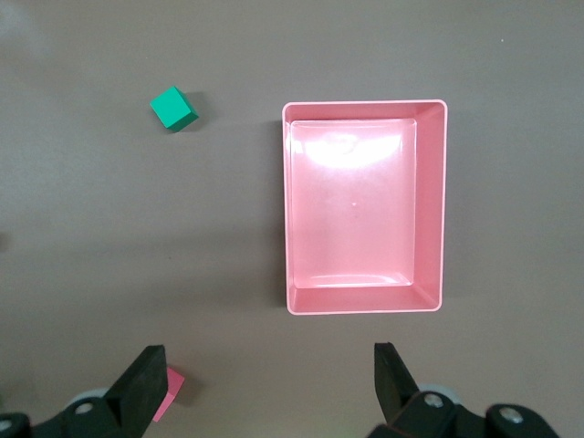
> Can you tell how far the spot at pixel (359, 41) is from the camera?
Estimated at 23.3 in.
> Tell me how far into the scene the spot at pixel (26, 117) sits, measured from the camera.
23.9 in from the camera.
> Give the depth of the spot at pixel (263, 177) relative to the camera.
24.5 in, roughly.
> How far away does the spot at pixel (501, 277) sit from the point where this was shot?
25.4 in or so.
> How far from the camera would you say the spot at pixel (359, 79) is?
It's roughly 23.6 in from the lens.
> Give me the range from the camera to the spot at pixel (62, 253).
Looks like 25.2 in.
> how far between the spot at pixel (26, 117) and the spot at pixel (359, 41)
About 23.1 in, straight-line.
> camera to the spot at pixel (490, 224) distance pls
24.9 in.
